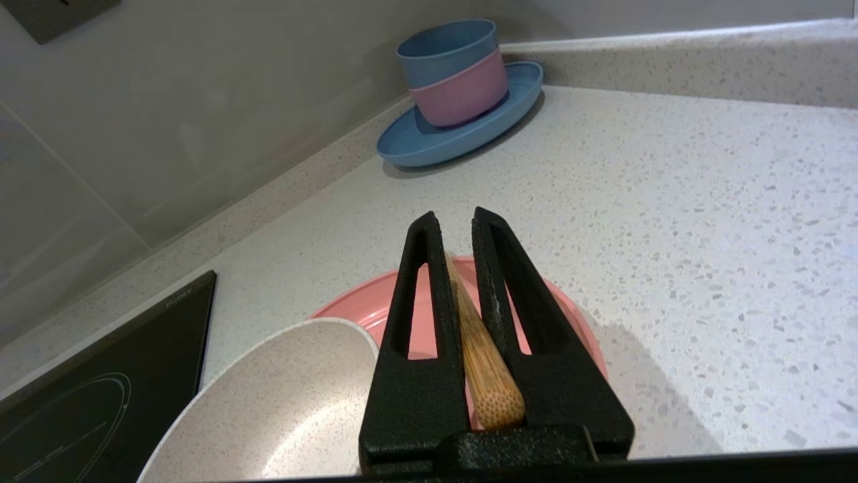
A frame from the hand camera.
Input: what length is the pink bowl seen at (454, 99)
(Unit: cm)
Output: 9.2
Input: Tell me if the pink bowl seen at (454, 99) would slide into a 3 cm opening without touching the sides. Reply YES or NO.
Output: NO
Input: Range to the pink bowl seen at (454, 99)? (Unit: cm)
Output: 42.8
